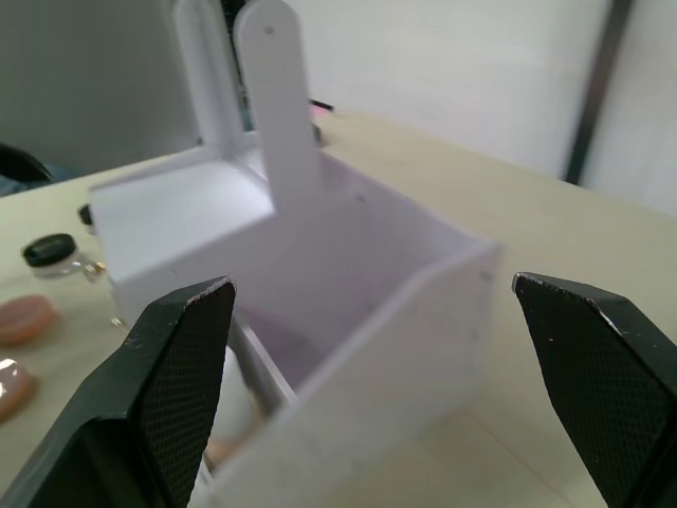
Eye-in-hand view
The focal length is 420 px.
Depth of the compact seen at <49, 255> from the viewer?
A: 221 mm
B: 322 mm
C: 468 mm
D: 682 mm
C
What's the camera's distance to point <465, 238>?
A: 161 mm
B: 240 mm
B
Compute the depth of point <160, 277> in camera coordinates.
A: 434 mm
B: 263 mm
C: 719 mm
B
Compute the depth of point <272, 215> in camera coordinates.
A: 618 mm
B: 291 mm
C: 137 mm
B
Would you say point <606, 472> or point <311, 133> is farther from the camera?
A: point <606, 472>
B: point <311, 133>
B
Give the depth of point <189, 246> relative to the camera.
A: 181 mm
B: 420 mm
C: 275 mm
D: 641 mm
C
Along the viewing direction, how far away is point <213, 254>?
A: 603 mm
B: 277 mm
B
